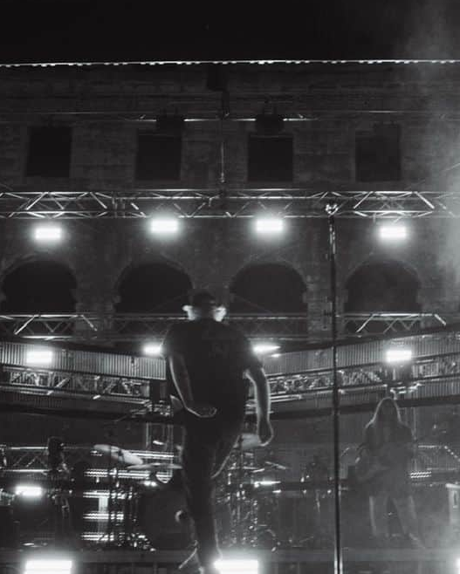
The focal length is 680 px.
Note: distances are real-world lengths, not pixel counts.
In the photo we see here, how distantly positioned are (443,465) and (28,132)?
1363 cm

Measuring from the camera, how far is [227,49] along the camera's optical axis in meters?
13.6

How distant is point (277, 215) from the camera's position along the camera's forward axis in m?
13.4

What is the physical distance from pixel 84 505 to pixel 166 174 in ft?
35.1

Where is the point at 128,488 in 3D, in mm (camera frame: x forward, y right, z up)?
(8923, -1362, -2720)

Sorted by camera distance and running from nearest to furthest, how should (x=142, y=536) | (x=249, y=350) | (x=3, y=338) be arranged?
(x=249, y=350) < (x=142, y=536) < (x=3, y=338)

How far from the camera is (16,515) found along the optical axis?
9844mm

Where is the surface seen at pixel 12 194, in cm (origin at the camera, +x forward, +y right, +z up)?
(1444, -443, 182)

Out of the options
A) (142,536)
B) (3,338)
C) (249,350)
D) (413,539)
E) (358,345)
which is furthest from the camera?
(358,345)

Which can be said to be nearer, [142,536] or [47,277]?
[142,536]

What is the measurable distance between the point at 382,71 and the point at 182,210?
296 inches

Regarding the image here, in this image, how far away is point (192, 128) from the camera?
62.8 feet

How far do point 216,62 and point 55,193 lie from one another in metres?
4.08

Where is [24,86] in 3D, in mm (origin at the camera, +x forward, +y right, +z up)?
(19058, -5408, 5197)

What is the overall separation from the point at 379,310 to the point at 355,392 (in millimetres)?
3696

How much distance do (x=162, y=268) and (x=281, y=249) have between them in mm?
3235

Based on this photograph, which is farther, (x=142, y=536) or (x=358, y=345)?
(x=358, y=345)

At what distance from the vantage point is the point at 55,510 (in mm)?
9885

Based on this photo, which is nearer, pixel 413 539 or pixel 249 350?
pixel 249 350

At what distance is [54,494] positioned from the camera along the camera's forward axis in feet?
31.1

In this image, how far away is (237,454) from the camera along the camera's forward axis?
9.61m

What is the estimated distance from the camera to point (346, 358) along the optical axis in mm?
16425

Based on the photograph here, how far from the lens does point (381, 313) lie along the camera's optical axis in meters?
15.2
